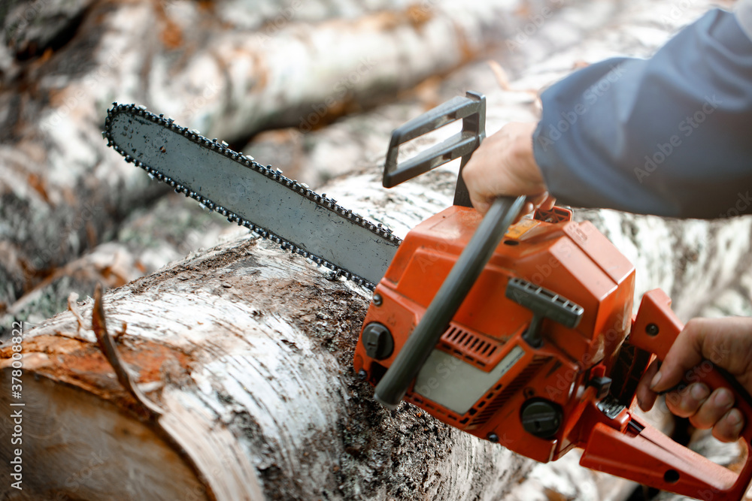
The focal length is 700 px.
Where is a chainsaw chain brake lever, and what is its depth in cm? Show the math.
Position in the image: (443, 149)
Edges: (384, 186), (485, 105)
Span in pixels = sqrt((485 - 384)^2 + (186 - 105)^2) = 129 px
Physical span ≈ 11.9 cm
Distance = focal length * physical span / span in pixels = 700 * 11.9 / 129 = 64.6 cm
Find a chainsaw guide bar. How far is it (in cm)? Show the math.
Position in the image: (251, 195)
Edges: (107, 119), (386, 265)
Span in pixels = sqrt((386 - 107)^2 + (265 - 119)^2) = 315 px
Physical span ≈ 34.3 cm
Distance = focal length * physical span / span in pixels = 700 * 34.3 / 315 = 76.2 cm
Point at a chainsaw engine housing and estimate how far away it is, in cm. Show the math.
Position in the image: (507, 325)
Edges: (356, 348), (629, 312)
Span in pixels = sqrt((629 - 356)^2 + (348 - 312)^2) = 275 px
Physical span ≈ 23.8 cm
Distance = focal length * physical span / span in pixels = 700 * 23.8 / 275 = 60.6 cm
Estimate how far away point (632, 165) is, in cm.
54.6
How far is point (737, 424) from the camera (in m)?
0.612
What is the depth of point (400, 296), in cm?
63.4
